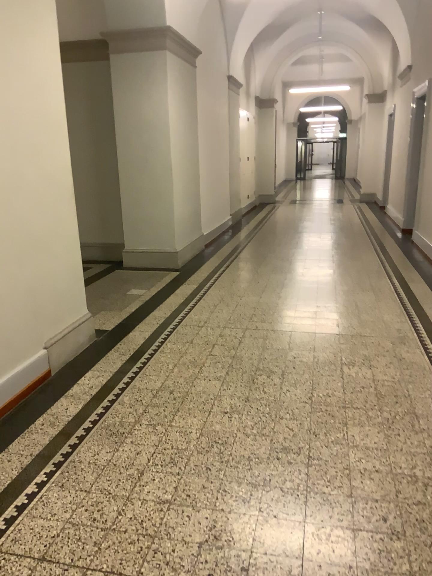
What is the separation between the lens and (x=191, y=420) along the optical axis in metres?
2.81

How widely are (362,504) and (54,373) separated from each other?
88.9 inches

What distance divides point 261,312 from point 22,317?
86.3 inches

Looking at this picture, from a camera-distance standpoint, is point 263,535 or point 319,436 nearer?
point 263,535

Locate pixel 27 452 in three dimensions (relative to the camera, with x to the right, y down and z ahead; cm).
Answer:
(-100, 90, 253)

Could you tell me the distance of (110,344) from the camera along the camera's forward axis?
394 cm

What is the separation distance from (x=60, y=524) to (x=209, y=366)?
5.38 ft

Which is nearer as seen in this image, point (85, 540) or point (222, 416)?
point (85, 540)

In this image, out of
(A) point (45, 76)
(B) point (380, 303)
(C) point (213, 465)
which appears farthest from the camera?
(B) point (380, 303)

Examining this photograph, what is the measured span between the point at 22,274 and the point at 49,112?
46.4 inches

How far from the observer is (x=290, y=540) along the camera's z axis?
192 centimetres

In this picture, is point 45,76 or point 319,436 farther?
point 45,76

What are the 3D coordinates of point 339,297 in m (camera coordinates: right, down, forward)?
(1.30, 0.16, 4.98)

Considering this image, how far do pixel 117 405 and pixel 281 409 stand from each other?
1.02 meters

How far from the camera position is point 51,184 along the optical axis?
3459 mm

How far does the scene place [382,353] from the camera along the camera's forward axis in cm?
366

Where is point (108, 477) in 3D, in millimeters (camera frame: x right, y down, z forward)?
(-522, 952, 2328)

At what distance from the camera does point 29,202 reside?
3193 mm

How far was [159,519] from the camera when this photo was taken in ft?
6.72

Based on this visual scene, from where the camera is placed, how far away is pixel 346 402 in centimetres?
296

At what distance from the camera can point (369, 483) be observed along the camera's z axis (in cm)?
224

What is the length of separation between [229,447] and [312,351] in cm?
141

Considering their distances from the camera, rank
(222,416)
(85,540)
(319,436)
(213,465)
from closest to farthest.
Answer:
(85,540)
(213,465)
(319,436)
(222,416)
